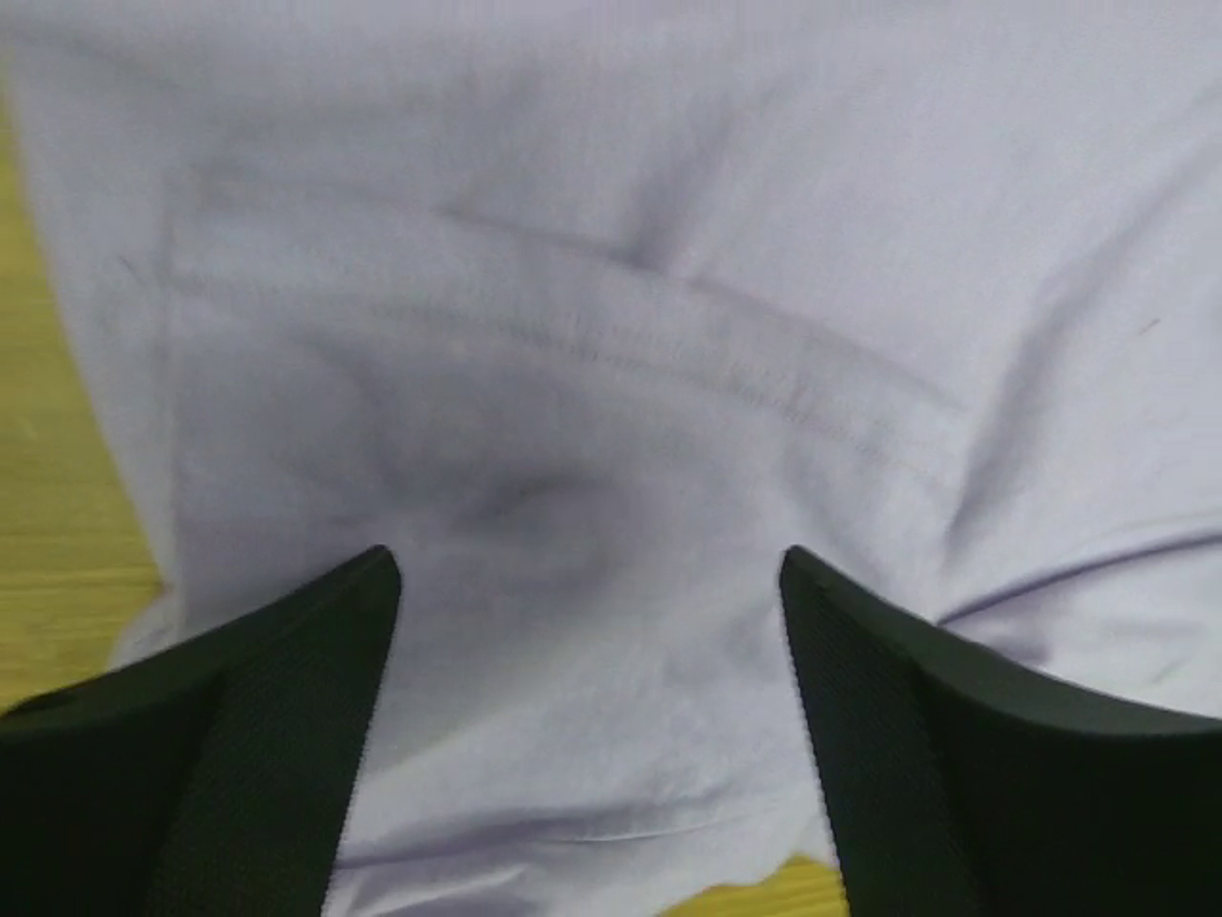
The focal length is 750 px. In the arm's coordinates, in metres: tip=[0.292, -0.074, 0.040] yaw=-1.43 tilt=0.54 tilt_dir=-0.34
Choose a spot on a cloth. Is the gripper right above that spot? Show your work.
Cloth: at (587, 304)
Going straight down, the gripper lands at: (555, 501)
Gap right in the picture ≈ 0.008 m
Gap up in the picture ≈ 0.045 m
Picture right, in the arm's axes = (cos(yaw), sin(yaw)) = (cos(-1.43), sin(-1.43)) = (0.140, -0.990)
Picture up, in the arm's axes = (-sin(yaw), cos(yaw)) = (0.990, 0.140)
Move = gap right · picture right + gap up · picture up = 0.008 · (0.140, -0.990) + 0.045 · (0.990, 0.140) = (0.046, -0.002) m
New position = tip + move = (0.292, -0.074) + (0.046, -0.002) = (0.338, -0.076) m
Distance to move = √(0.046² + (-0.002)²) = 0.046 m
Lined up (within 0.02 m)? 0.046 ≥ 0.02, so no
